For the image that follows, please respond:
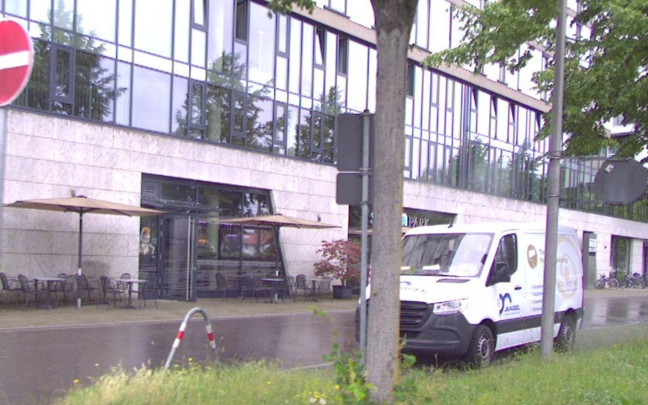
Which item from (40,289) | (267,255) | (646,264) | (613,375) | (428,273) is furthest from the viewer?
(646,264)

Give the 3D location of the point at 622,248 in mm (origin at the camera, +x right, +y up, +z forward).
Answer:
(21075, -3384, 50187)

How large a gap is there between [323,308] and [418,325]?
181 inches

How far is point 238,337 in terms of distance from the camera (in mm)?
11834

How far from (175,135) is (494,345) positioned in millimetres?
12626

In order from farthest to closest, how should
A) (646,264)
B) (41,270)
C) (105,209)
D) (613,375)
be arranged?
1. (646,264)
2. (105,209)
3. (41,270)
4. (613,375)

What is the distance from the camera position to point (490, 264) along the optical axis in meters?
10.3

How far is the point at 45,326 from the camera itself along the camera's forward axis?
11848 millimetres

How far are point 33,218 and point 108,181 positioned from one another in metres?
2.49

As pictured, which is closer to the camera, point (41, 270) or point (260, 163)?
point (41, 270)

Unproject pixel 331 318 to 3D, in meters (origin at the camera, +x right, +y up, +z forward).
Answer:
(0.05, -0.91, 5.20)

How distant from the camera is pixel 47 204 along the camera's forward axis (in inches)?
617

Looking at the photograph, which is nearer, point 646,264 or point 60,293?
point 60,293

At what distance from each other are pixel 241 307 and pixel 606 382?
11.6 m

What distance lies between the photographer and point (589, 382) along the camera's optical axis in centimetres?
726

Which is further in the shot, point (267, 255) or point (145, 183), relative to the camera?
point (267, 255)

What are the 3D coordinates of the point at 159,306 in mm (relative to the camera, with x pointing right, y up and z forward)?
(-4319, -2633, 16247)

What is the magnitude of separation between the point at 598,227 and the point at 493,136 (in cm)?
1440

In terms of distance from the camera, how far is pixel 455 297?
9626 millimetres

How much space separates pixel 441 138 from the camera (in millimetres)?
31558

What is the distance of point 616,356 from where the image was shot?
974 cm

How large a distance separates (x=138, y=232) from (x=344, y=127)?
1274 centimetres

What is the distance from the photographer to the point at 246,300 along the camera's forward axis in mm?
19765
